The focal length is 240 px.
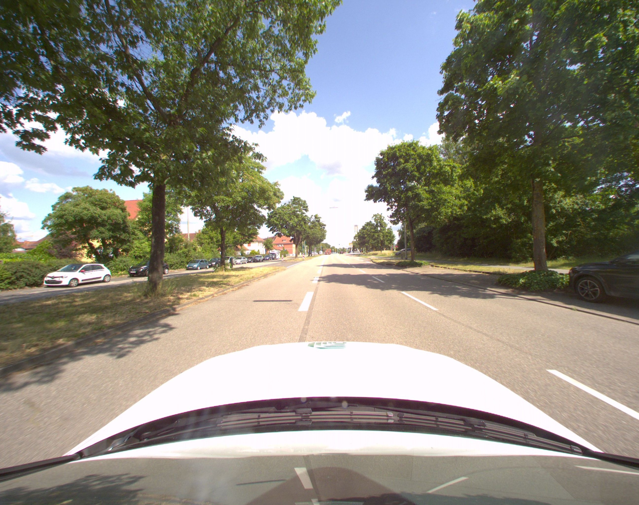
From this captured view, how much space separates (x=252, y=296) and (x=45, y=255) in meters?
37.6

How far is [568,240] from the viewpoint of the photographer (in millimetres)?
20309

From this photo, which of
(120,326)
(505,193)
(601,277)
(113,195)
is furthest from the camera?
(113,195)

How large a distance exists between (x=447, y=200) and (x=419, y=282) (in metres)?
10.4

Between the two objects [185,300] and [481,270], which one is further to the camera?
[481,270]

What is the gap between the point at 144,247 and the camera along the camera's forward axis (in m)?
26.2

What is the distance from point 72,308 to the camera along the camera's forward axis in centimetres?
683

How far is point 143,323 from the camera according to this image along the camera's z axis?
5.40 metres

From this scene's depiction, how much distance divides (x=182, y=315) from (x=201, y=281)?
723 centimetres

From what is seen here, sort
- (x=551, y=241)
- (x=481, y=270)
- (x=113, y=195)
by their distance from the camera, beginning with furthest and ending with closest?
(x=113, y=195)
(x=551, y=241)
(x=481, y=270)

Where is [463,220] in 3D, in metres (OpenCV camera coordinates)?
(14.90, -3.23, 25.51)

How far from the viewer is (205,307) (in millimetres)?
7318

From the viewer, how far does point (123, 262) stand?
23.9 metres

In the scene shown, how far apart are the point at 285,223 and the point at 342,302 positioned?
42039 mm

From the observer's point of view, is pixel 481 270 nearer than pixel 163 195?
No

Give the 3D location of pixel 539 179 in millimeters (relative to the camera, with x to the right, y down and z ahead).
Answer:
(7717, -2519, 8565)

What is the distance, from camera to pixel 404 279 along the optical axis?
1361cm

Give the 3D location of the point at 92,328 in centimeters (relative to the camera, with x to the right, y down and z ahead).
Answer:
(-462, 152, 477)

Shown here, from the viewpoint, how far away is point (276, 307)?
6996 millimetres

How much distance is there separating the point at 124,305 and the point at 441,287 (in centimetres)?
1120

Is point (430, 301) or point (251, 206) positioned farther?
point (251, 206)

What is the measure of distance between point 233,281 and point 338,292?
6075mm

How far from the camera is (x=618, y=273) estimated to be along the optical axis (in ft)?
19.3
